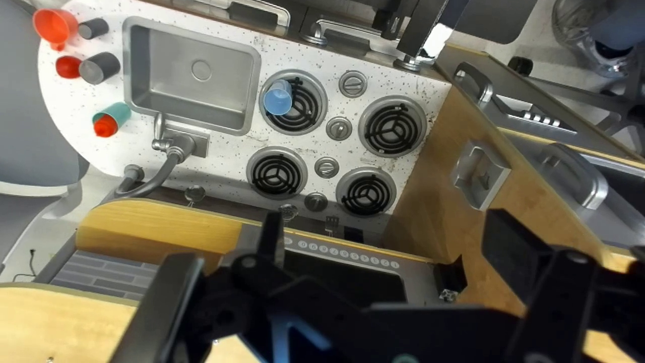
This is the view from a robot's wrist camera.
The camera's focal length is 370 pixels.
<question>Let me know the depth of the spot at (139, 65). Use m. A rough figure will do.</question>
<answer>around 0.71m</answer>
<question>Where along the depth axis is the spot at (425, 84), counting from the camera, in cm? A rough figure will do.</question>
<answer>around 69cm</answer>
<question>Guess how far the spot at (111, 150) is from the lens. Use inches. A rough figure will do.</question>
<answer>around 31in</answer>
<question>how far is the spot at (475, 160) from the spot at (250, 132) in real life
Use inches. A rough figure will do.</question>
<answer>around 17in</answer>
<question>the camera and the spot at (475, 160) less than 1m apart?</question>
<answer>yep</answer>
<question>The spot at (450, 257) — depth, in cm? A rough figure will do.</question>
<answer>around 56cm</answer>
